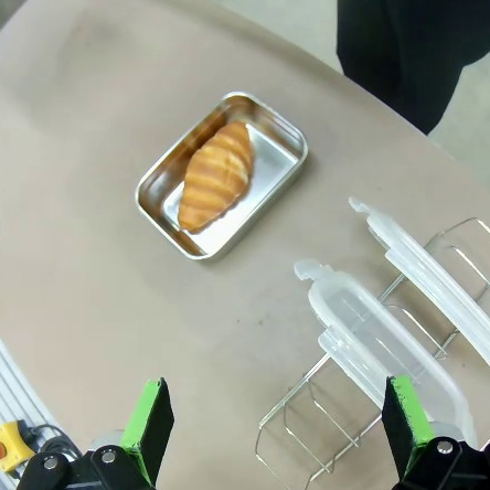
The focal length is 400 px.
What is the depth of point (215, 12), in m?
0.536
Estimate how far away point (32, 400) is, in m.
0.626
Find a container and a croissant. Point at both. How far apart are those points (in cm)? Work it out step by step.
Container: at (279, 144), depth ≈ 47.2 cm
Croissant: at (219, 173), depth ≈ 44.0 cm
Difference in the image plane ≈ 8.4 cm
Depth difference = 47.2 - 44.0 = 3.2 cm
Distance = √(difference in the image plane² + depth difference²) = √(8.4² + 3.2²) = 9.0 cm
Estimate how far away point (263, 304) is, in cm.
44.9
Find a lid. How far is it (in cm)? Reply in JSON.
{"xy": [407, 254], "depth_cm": 28.1}
